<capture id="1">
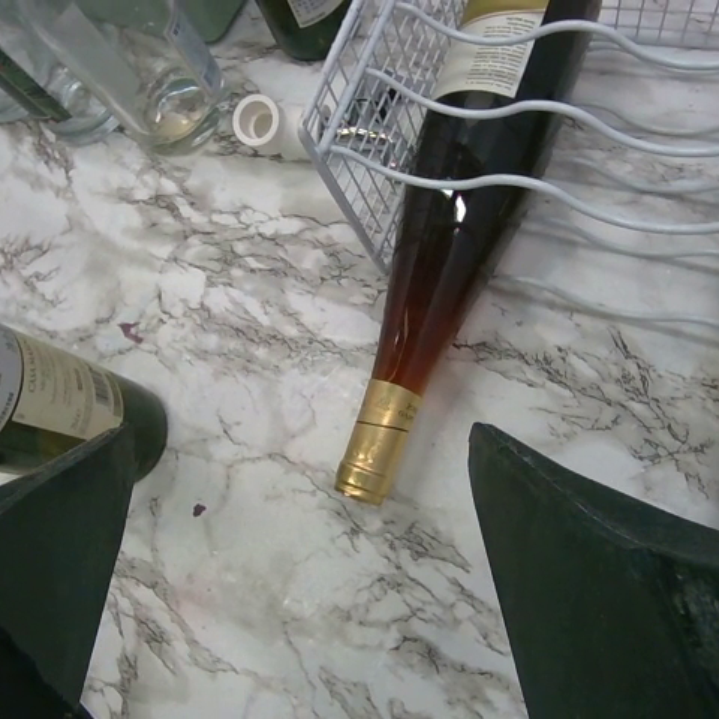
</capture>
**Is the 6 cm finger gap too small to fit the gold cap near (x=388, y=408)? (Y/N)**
N.

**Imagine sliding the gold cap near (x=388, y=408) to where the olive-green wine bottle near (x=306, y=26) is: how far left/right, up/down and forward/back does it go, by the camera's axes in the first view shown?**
4.6 cm left; 26.6 cm up; 11.5 cm forward.

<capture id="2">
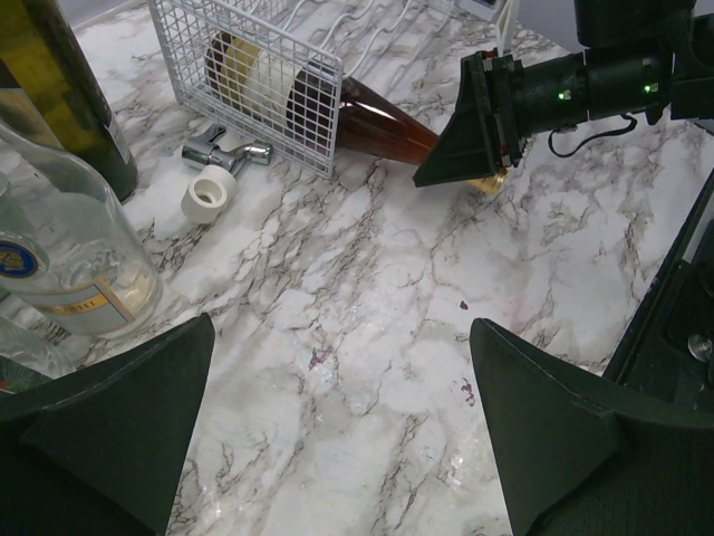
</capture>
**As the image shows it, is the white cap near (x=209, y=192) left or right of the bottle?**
Right.

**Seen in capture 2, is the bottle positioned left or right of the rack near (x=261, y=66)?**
Left.

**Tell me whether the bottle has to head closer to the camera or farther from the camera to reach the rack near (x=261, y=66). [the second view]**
Farther.

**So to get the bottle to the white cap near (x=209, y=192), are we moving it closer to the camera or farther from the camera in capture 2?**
Farther.

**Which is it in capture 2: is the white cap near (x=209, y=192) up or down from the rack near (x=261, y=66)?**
Down.

